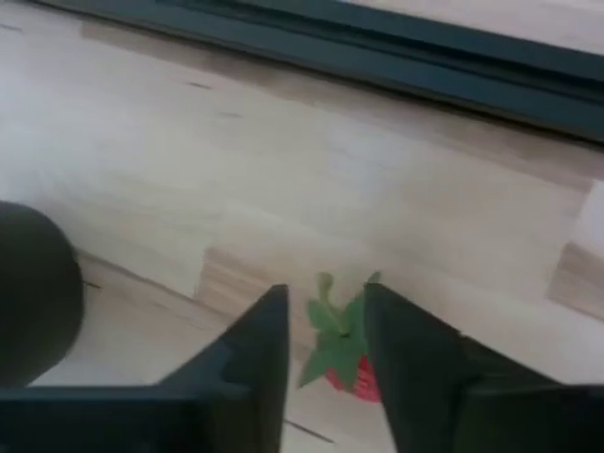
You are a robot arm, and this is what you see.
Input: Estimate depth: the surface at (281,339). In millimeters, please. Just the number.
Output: 78
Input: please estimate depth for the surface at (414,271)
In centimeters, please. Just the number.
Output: 14.0
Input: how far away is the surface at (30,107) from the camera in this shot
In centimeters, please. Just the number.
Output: 17.7
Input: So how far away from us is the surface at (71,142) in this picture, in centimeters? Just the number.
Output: 17.2
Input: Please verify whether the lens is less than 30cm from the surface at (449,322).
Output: Yes
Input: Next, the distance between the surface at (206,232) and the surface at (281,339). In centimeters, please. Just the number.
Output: 8.9
